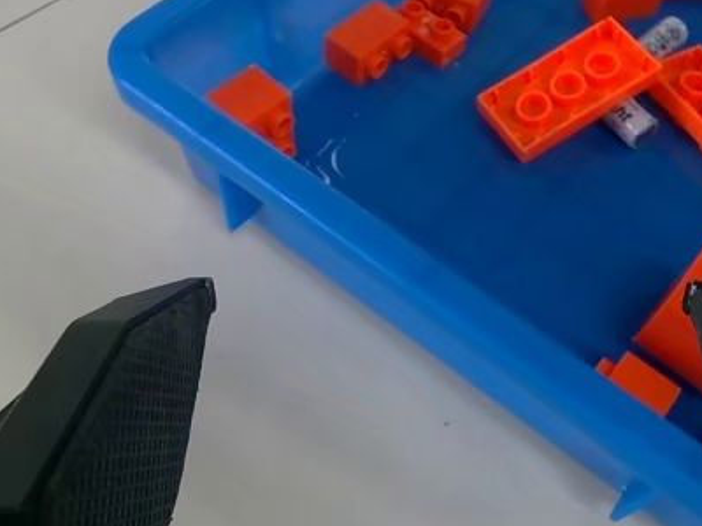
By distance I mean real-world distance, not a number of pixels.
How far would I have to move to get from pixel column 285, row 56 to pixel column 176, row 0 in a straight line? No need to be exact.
~5 cm
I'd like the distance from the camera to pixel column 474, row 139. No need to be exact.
~25 cm
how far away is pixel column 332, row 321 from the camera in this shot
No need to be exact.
~20 cm
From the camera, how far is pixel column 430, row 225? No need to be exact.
~23 cm
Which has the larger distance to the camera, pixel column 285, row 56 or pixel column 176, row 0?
pixel column 285, row 56
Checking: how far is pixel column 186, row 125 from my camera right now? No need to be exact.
~18 cm
